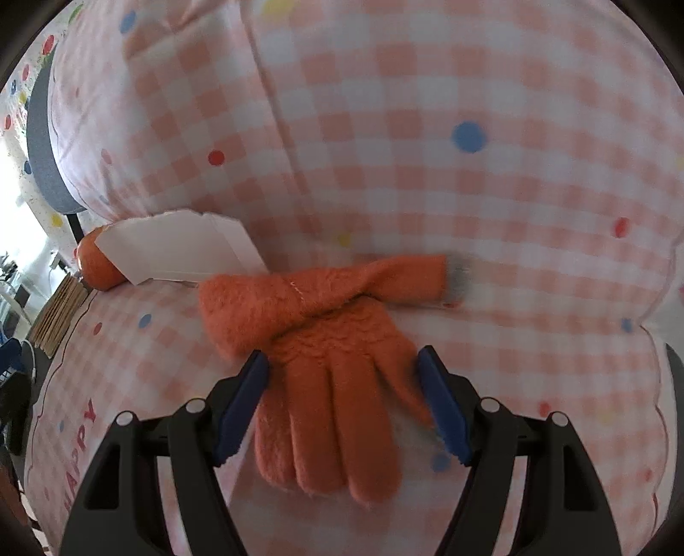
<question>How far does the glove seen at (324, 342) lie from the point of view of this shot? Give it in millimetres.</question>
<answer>about 120 mm</answer>
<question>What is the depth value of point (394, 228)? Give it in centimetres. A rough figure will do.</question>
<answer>about 14 cm</answer>
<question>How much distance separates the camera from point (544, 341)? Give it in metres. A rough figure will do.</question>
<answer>about 0.12 m</answer>
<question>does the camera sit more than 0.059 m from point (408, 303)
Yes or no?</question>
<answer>yes</answer>
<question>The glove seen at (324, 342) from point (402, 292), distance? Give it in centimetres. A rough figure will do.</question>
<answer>about 5 cm</answer>
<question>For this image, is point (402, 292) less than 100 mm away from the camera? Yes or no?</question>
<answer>no</answer>
